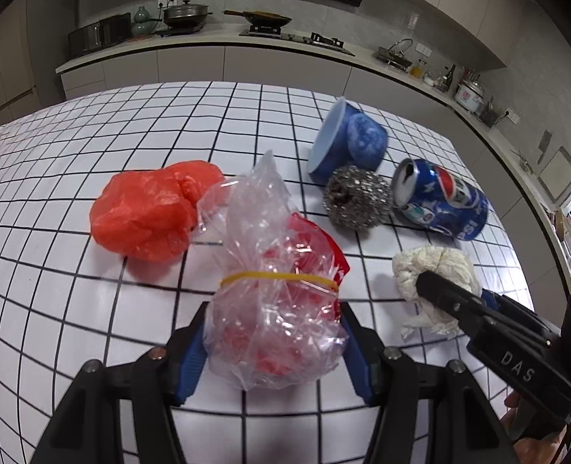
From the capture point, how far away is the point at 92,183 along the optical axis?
179mm

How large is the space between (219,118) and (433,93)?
5.891 ft

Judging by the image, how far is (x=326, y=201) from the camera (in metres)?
0.192

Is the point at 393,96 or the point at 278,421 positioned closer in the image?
the point at 278,421

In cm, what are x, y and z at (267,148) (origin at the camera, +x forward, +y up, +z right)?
(25.1, 9.2, -1.9)

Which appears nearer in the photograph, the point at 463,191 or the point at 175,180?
the point at 175,180

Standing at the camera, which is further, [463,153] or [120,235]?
[463,153]

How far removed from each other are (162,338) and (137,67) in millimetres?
1702

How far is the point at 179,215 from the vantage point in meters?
0.129

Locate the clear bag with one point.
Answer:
[274,292]

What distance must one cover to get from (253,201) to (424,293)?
124 mm

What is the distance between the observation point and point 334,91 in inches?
52.62

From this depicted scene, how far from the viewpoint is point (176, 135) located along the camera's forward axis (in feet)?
0.791

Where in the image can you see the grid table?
(85, 116)

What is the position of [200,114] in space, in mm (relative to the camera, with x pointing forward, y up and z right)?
(276, 158, -111)

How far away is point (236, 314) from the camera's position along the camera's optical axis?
3.26 inches

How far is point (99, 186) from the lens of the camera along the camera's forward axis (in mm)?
179

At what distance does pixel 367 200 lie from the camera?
0.540 feet

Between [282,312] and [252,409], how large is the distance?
0.252 ft
